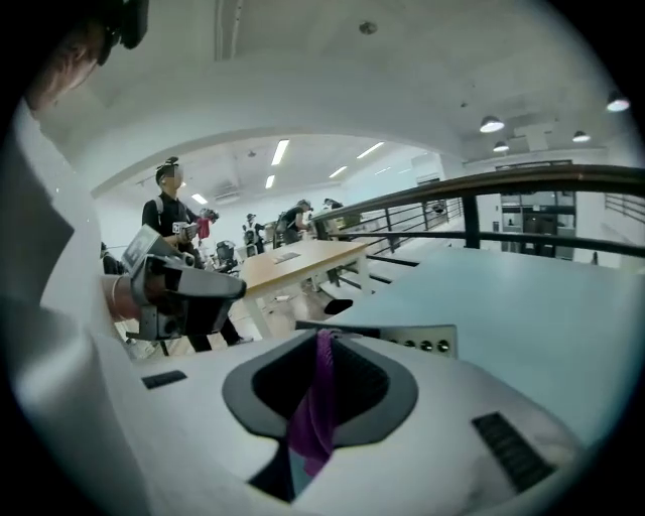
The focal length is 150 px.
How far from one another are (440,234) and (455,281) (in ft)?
1.375

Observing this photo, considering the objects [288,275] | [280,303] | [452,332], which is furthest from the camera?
[280,303]

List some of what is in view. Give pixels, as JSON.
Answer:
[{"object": "cloth", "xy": [313, 402]}]

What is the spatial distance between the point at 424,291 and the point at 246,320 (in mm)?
2339

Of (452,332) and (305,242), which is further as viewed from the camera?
(305,242)

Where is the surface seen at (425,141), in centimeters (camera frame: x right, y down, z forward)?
(230.0, -255.7, 256.0)

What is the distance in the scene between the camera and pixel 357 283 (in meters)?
1.545

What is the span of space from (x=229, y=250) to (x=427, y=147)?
594.2cm

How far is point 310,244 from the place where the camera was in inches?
57.17

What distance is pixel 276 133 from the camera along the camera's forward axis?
1.558 m

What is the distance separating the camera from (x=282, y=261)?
1.055 meters

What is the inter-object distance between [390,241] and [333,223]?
1.338 meters

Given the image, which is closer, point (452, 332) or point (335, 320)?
point (452, 332)

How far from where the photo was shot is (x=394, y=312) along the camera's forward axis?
0.933ft

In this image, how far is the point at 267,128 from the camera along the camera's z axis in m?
1.396

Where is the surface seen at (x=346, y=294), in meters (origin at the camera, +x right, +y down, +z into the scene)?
(0.262, 0.448, 1.695)

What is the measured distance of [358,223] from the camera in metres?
2.290

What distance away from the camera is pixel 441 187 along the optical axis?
51.5 cm
